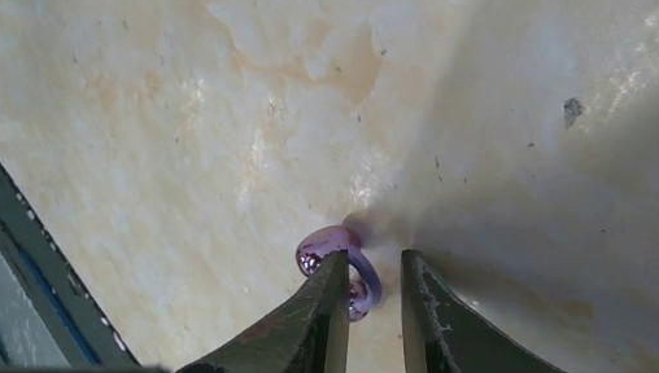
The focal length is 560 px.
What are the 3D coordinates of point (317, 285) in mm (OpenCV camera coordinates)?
(-2, 20, 116)

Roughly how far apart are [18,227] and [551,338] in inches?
17.60

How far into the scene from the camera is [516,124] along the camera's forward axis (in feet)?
0.372

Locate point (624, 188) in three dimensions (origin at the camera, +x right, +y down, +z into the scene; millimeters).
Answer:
(56, 0, 100)

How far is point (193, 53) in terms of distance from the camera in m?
0.197

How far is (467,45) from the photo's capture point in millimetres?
116

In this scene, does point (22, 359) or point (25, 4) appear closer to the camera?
point (25, 4)

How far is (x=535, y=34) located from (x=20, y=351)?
0.676 m

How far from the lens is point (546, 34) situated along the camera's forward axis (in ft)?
0.336

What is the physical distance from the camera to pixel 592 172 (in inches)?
4.11

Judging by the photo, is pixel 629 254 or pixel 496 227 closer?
pixel 629 254

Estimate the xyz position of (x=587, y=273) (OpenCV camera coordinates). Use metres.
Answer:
(0.054, 0.018, 0.112)

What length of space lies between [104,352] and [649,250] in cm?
38.8

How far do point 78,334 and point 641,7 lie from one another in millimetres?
443

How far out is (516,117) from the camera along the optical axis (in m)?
0.113

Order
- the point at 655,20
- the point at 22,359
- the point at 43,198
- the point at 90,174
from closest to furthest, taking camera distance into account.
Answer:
the point at 655,20 < the point at 90,174 < the point at 43,198 < the point at 22,359

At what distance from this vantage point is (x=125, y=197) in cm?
28.6

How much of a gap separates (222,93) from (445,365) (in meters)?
0.138

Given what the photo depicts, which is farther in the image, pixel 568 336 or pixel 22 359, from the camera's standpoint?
pixel 22 359

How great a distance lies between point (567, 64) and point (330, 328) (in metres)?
0.066

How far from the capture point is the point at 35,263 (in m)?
0.465

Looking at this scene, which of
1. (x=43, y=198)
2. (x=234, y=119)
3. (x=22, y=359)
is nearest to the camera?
(x=234, y=119)

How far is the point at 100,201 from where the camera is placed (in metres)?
0.315
